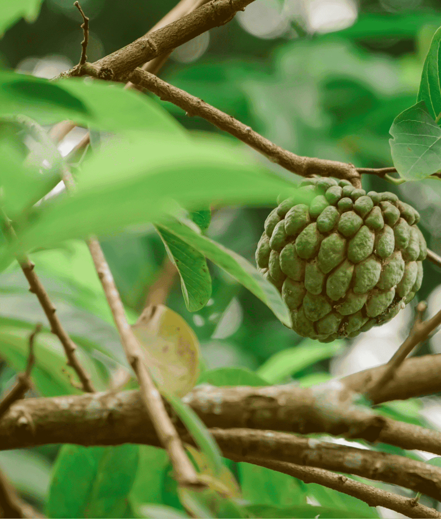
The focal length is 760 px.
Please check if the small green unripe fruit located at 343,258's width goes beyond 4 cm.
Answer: Yes.
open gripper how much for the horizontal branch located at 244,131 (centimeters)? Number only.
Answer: 0.7
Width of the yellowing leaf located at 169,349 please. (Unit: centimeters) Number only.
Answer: 2.8
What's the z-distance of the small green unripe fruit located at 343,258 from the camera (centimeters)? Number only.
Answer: 40.2
